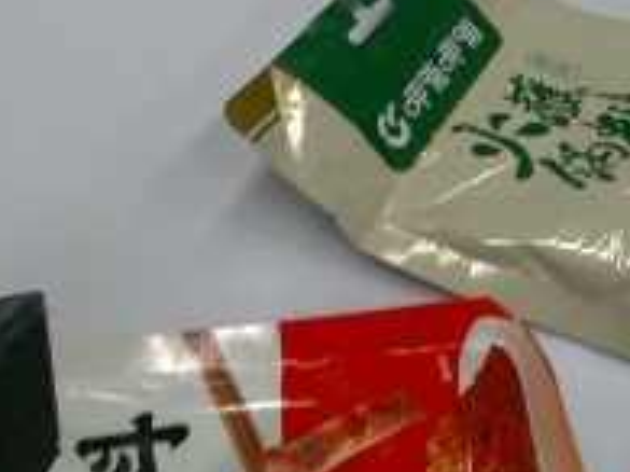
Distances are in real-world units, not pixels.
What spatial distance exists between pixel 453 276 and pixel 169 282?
7.4 cm

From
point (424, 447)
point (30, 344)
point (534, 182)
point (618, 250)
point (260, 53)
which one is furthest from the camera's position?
point (260, 53)

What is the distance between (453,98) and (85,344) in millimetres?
129

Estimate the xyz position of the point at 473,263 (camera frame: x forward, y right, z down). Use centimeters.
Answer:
(18.0, 4.0, 0.7)

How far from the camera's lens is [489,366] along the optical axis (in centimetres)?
15.4

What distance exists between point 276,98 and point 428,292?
64mm

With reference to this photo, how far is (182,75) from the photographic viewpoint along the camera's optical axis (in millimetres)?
232

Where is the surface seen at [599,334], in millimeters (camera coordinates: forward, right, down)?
(171, 68, 24)

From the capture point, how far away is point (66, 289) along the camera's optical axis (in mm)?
185

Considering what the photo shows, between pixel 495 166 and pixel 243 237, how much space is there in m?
0.072

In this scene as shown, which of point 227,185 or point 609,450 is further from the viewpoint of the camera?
point 227,185

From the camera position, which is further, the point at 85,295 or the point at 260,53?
the point at 260,53

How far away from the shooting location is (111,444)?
15.0 centimetres

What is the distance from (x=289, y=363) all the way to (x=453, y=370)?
0.120ft

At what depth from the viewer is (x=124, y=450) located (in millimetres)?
149

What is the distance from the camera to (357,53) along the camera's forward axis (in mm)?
205

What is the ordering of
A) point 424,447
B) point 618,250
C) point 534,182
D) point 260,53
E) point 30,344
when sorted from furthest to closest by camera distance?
1. point 260,53
2. point 534,182
3. point 618,250
4. point 424,447
5. point 30,344

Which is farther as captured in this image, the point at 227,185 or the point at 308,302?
the point at 227,185

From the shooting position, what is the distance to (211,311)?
0.180 metres

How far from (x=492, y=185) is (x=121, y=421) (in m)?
0.113

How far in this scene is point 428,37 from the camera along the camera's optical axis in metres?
0.222

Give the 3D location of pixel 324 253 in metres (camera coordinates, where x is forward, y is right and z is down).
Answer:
(0.190, 0.002, 0.005)

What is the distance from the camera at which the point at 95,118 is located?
22.2cm
